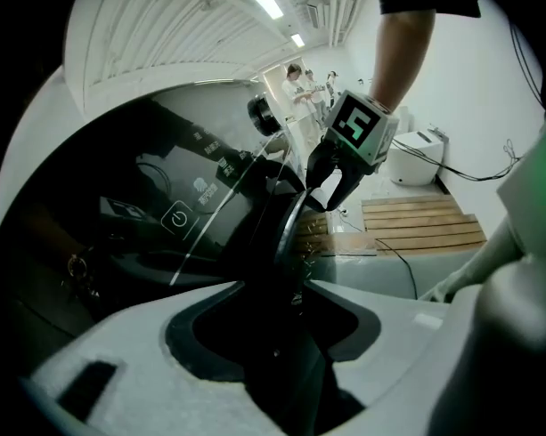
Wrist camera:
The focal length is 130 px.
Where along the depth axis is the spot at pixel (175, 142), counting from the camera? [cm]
about 6.6 cm
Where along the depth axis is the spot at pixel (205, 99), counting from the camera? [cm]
about 8.3 cm
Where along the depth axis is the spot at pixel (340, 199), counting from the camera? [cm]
about 23.4 cm
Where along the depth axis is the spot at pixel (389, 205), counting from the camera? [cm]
about 99.0 cm
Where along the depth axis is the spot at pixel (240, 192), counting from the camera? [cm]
about 11.6 cm
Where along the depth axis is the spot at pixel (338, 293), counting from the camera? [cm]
about 7.0 cm
